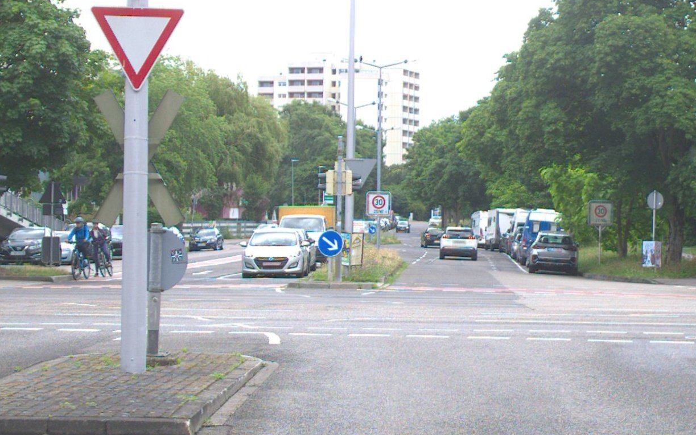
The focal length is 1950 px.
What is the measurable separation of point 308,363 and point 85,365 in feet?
7.34

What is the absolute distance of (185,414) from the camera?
14146mm

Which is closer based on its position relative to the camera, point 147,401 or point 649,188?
point 147,401

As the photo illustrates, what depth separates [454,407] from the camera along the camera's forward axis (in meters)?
15.5

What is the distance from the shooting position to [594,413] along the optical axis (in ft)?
49.7

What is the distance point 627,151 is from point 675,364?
48972 millimetres

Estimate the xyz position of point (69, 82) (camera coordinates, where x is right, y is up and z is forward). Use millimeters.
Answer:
(-7341, 3543, 51803)

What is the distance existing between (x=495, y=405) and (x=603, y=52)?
169 ft

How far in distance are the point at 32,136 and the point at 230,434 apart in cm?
3819

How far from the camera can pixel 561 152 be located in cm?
6860

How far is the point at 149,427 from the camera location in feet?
45.0

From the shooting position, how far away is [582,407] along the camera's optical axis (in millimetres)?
15523

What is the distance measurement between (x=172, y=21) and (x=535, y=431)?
5.48 meters

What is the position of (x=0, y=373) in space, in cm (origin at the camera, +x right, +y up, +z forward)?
(-315, -140, 1777)

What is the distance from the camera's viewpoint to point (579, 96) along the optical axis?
2739 inches

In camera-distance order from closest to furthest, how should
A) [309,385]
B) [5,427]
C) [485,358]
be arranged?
[5,427], [309,385], [485,358]

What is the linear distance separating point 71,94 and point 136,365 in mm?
34390

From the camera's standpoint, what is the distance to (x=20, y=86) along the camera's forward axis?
167ft

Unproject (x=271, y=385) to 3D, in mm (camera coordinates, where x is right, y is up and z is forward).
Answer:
(-673, -1463, 17153)

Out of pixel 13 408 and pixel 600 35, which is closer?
pixel 13 408

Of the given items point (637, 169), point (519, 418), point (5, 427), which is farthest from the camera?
point (637, 169)

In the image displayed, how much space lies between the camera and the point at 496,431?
14193mm

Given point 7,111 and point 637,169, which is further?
point 637,169
